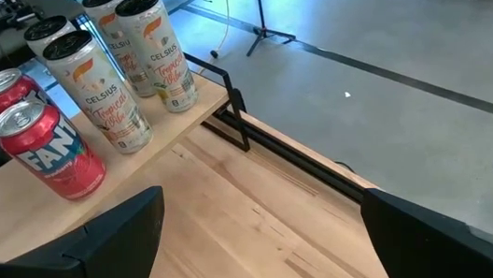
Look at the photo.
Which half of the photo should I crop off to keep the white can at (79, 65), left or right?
right

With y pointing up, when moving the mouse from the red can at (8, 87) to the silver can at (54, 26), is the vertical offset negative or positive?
positive

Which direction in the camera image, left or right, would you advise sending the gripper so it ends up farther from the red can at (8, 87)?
right

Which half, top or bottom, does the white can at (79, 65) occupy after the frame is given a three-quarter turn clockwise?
bottom

